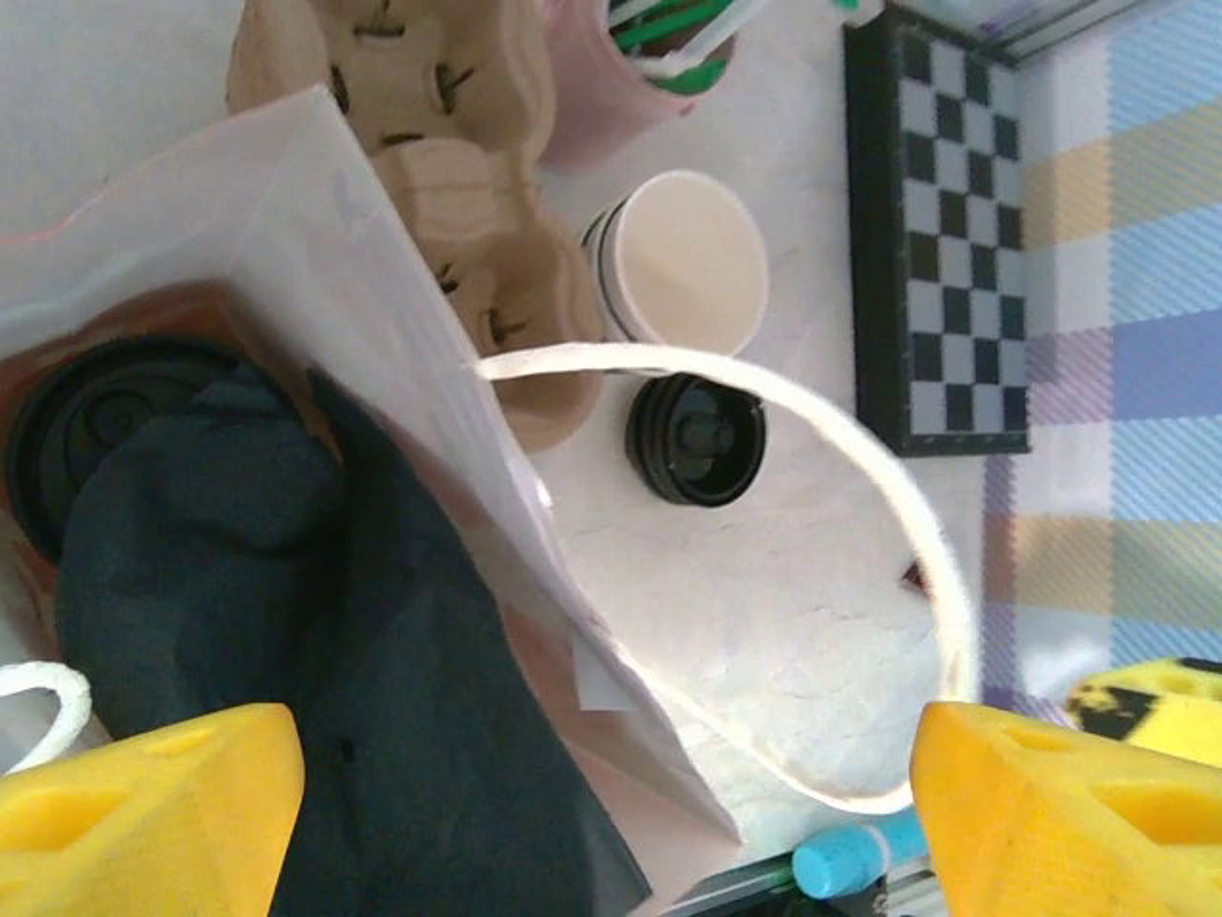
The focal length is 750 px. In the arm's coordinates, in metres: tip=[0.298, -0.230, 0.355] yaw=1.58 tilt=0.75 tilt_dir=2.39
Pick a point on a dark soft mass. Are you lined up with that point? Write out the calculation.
Dark soft mass: at (287, 629)
Spot straight below the gripper: (303, 601)
Gap right in the picture ≈ -0.005 m
Gap up in the picture ≈ -0.008 m
Picture right, in the arm's axes = (cos(yaw), sin(yaw)) = (cos(1.58), sin(1.58)) = (-0.009, 1.000)
Picture up, in the arm's axes = (-sin(yaw), cos(yaw)) = (-1.000, -0.009)
Move = gap right * picture right + gap up * picture up = -0.005 * (-0.009, 1.000) + (-0.008) * (-1.000, -0.009) = (0.008, -0.005) m
Target = tip + move = (0.298, -0.230) + (0.008, -0.005) = (0.306, -0.235) m
Length of the move = sqrt(0.008^2 + (-0.005)^2) = 0.009 m
Lined up (within 0.02 m)? 0.009 < 0.02, so yes
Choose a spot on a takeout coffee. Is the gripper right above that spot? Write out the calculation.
Takeout coffee: at (107, 430)
Spot straight below the gripper: (303, 601)
Gap right in the picture ≈ -0.055 m
Gap up in the picture ≈ 0.056 m
Picture right, in the arm's axes = (cos(yaw), sin(yaw)) = (cos(1.58), sin(1.58)) = (-0.009, 1.000)
Picture up, in the arm's axes = (-sin(yaw), cos(yaw)) = (-1.000, -0.009)
Move = gap right * picture right + gap up * picture up = -0.055 * (-0.009, 1.000) + 0.056 * (-1.000, -0.009) = (-0.056, -0.056) m
Target = tip + move = (0.298, -0.230) + (-0.056, -0.056) = (0.242, -0.286) m
Length of the move = sqrt((-0.056)^2 + (-0.056)^2) = 0.079 m
Lined up (within 0.02 m)? 0.079 >= 0.02, so no
